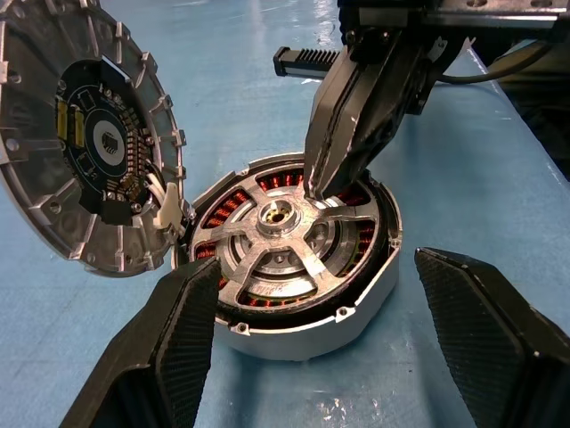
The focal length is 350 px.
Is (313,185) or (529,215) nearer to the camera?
(313,185)

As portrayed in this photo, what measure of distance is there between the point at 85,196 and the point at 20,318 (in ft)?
0.34

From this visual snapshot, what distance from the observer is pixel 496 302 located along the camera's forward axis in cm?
7.0

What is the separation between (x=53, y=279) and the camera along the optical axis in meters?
0.17

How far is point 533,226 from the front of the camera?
16.2 cm

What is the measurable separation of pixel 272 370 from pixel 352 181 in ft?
0.25

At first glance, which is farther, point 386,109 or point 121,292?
point 121,292

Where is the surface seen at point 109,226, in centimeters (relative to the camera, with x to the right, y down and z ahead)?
(-5.2, 0.3, 10.2)

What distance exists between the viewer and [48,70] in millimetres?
87

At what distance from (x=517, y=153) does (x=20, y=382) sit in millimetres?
263

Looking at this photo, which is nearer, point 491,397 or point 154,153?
point 491,397

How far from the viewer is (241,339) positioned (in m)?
0.11

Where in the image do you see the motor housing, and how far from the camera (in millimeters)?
[308,325], 108 millimeters

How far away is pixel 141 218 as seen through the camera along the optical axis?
12.0cm

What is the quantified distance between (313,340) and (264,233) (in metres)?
0.04

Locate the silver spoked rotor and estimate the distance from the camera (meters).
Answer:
[290,246], 0.131 meters

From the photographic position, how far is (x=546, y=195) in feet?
0.57

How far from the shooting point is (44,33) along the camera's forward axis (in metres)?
0.09

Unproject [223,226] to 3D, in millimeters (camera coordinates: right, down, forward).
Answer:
(-26, 3, 144)
